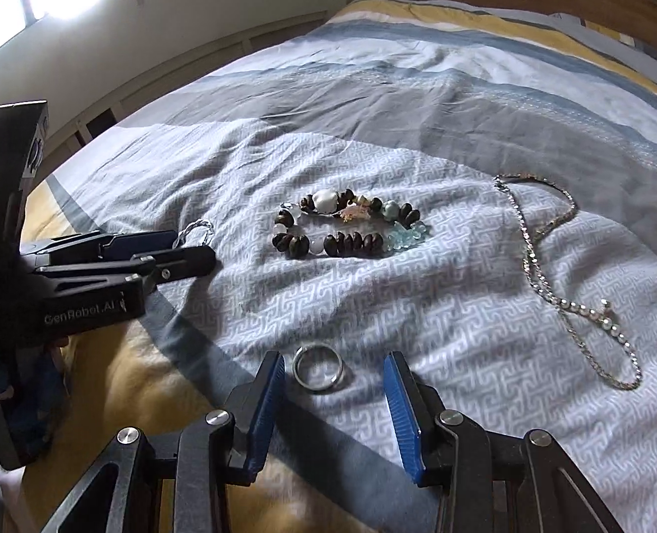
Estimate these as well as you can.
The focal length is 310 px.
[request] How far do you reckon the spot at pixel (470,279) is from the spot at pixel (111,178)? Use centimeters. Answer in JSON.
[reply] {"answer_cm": 40.5}
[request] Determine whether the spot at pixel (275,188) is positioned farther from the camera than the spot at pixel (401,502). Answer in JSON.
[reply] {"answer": true}
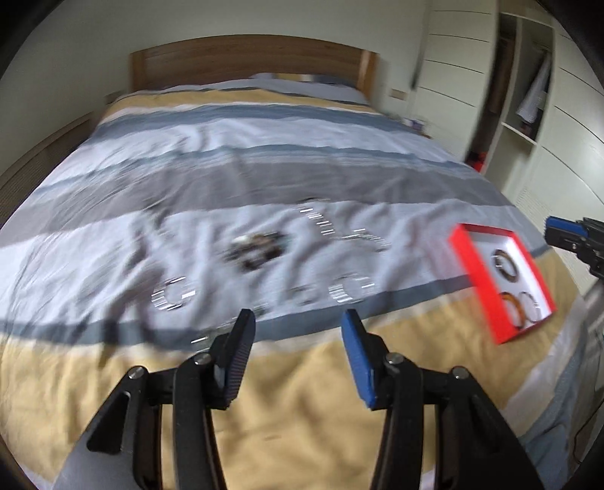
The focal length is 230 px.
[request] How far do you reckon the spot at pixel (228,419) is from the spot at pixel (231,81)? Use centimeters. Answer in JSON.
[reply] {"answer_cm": 152.3}
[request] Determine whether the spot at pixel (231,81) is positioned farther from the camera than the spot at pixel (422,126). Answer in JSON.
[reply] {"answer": false}
